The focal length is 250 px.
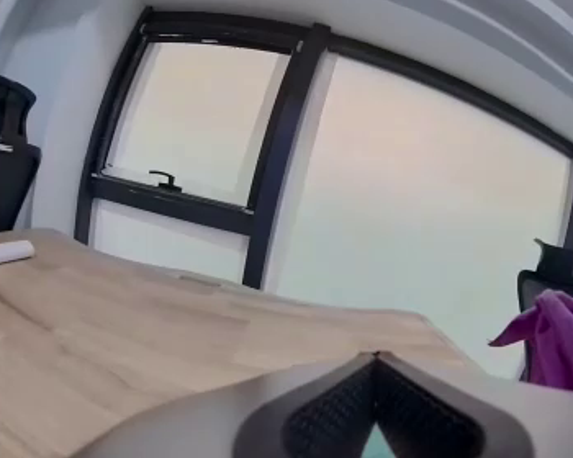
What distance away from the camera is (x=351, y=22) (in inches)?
32.17

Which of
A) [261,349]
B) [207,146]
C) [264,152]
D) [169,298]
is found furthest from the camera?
[207,146]

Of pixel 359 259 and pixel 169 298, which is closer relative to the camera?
pixel 169 298

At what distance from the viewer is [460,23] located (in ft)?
1.963

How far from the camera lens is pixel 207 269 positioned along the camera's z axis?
3.560 feet

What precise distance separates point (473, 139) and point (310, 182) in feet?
2.711

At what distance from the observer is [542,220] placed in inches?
34.50

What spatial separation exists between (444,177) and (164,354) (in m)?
1.163

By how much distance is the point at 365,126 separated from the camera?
0.996m

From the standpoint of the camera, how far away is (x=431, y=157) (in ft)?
3.155

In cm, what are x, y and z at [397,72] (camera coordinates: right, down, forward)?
(45.9, -73.6, 95.1)

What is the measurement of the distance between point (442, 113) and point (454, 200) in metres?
0.427

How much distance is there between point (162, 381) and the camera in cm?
29.9

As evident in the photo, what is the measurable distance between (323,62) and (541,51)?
980 millimetres

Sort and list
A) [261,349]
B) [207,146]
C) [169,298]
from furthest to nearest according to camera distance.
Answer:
[207,146], [169,298], [261,349]

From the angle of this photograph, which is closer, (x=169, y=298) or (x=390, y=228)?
(x=169, y=298)

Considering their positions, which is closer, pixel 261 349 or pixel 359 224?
pixel 261 349

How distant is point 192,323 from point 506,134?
4.947ft

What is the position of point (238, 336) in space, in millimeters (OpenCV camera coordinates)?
(-96, 196, 454)

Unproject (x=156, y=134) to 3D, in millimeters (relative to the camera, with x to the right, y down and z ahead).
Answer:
(-601, -413, 1100)

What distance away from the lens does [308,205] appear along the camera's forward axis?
3.451 ft

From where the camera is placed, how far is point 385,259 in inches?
40.07

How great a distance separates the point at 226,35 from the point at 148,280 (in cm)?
103.0
